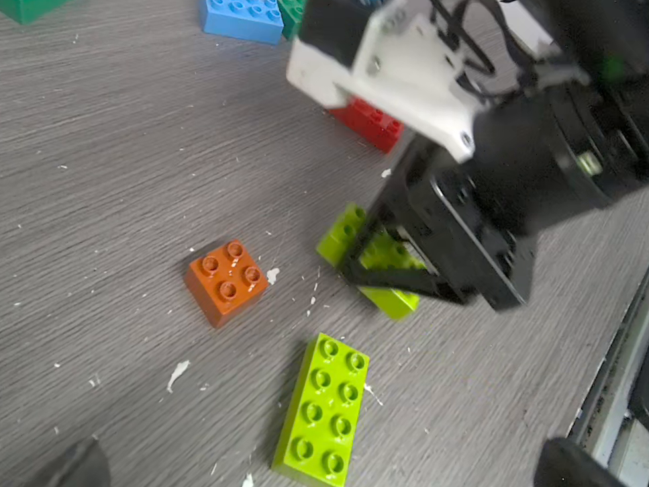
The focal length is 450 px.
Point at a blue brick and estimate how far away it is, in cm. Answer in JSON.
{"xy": [237, 13], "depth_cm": 35.9}
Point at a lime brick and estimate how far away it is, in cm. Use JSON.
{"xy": [313, 453], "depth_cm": 20.9}
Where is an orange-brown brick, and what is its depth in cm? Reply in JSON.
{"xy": [223, 276], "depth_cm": 24.0}
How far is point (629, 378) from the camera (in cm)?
34.7
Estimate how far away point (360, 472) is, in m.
0.235
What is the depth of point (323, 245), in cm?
28.8
